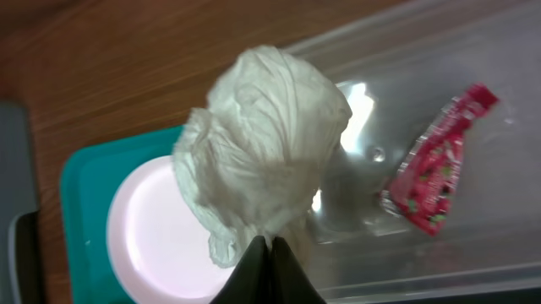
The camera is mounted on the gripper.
the point at (365, 227) distance from lens (millimeters): 275
depth reading for the point at (251, 103) (millimeters): 119
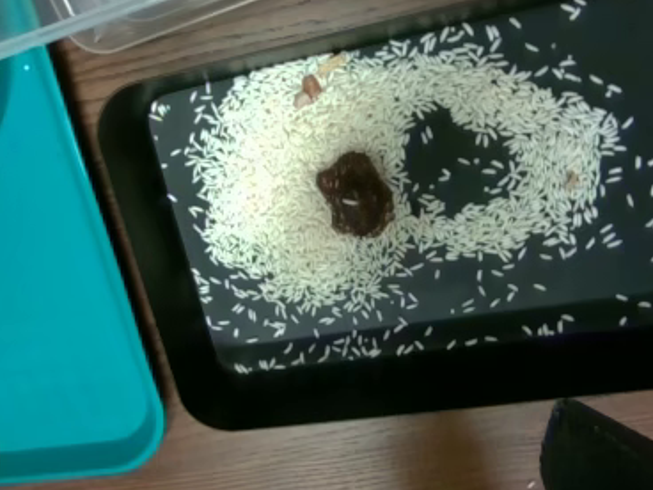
the point at (307, 437) distance from lens (millimeters): 351
depth reading for the point at (187, 22) (millimeters): 270
